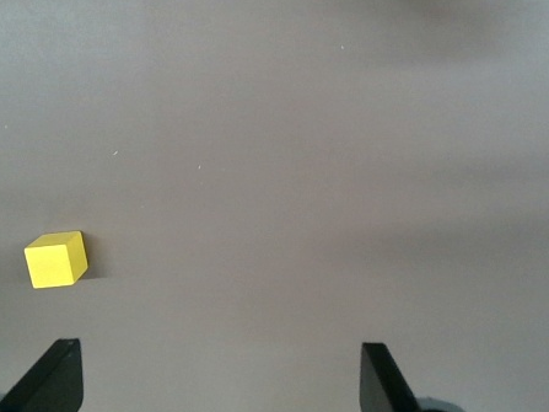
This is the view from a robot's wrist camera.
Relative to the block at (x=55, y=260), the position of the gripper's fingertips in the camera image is lower.
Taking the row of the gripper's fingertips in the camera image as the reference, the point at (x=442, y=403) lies below it.
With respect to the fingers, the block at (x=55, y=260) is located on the left.
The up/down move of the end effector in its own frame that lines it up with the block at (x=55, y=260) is 71 mm down.
